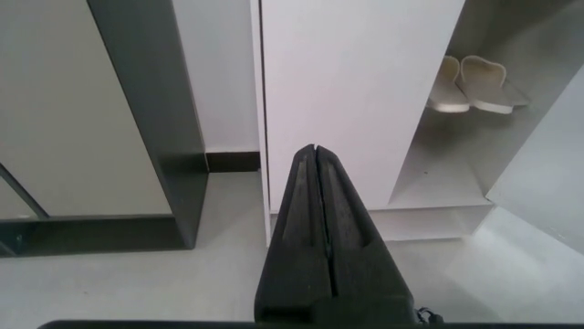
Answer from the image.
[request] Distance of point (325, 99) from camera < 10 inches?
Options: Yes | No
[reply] No
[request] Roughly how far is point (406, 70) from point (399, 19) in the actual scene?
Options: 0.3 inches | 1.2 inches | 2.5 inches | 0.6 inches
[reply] 2.5 inches
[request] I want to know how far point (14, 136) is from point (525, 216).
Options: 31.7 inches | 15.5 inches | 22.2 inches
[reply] 31.7 inches
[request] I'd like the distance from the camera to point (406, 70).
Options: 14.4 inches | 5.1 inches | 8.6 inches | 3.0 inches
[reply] 14.4 inches
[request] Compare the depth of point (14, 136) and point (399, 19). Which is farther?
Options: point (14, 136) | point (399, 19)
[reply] point (14, 136)
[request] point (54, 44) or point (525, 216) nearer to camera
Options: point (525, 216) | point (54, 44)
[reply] point (54, 44)
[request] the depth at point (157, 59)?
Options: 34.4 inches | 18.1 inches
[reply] 18.1 inches
